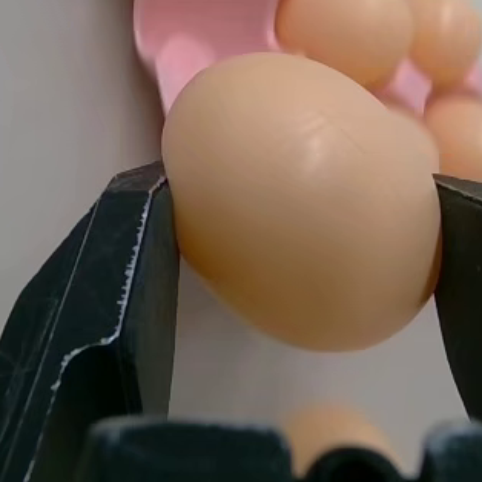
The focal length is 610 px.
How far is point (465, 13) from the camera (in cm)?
21.2
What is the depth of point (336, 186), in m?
0.082
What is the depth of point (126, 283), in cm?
6.5
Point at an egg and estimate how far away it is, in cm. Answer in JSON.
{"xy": [303, 197], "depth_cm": 8.2}
